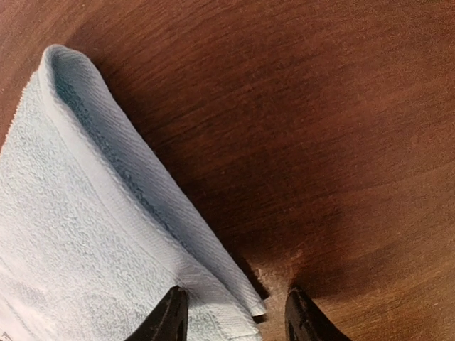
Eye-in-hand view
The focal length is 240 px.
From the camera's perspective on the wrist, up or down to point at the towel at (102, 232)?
The gripper should go up.
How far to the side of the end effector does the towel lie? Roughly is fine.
2 inches to the left, approximately.
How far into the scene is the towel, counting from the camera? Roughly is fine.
4 inches.
